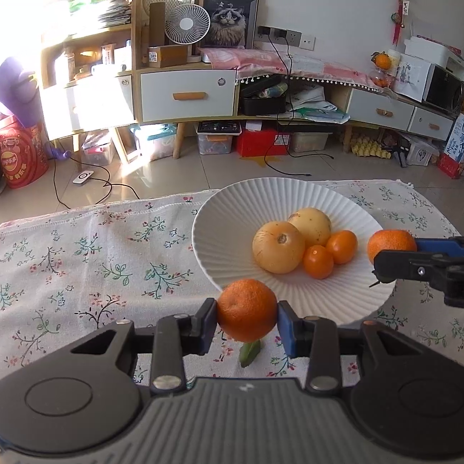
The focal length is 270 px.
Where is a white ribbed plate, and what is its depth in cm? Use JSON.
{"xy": [219, 221], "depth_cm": 27.3}
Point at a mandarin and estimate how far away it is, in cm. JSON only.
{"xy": [246, 309], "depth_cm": 14.1}
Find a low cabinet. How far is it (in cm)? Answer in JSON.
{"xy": [190, 95], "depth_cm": 86.4}
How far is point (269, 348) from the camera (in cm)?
21.8
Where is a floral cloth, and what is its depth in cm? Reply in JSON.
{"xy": [76, 257], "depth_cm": 26.1}
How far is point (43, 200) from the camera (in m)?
0.807
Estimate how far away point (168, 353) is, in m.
0.075
